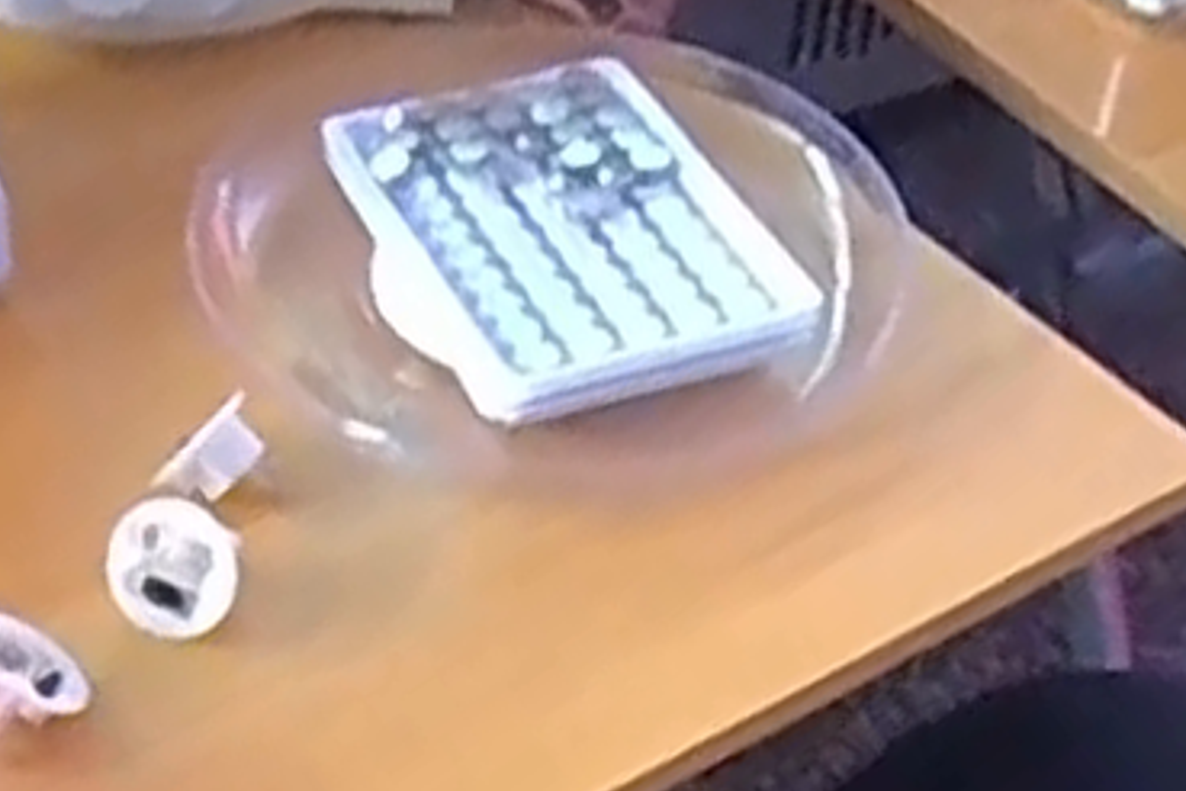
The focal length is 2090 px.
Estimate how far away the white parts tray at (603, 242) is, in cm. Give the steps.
Edges: (373, 296), (742, 198)
Physical span ≈ 10.7 cm
Span in pixels = √((742 - 373)² + (296 - 198)²) = 382 px
Distance from the camera = focal length × physical span / span in pixels = 2090 × 10.7 / 382 = 58.5 cm
